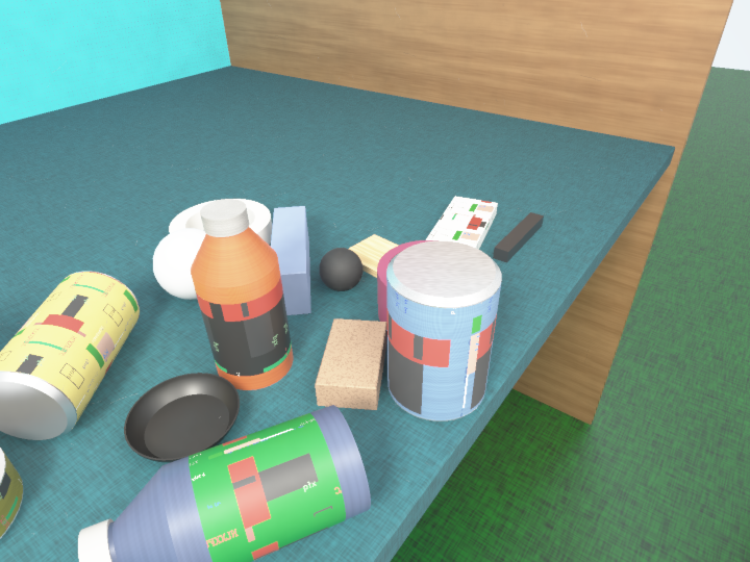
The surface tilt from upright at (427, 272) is 90 deg.
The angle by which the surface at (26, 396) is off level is 90 deg.
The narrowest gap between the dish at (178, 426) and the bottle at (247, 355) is 0.5 cm.
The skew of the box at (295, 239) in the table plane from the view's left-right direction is 83 deg.
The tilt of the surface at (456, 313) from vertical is 0 deg.
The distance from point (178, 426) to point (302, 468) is 14.0 cm.
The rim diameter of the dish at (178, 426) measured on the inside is 7.5 cm.
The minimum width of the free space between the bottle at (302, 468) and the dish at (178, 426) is 2.6 cm.
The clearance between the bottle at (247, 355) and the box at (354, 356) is 3.0 cm.
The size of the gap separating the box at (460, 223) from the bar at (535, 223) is 1.7 cm.
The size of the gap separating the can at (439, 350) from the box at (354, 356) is 0.5 cm.
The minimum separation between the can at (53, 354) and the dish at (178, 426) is 3.0 cm.
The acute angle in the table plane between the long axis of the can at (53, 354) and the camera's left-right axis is 90 deg.
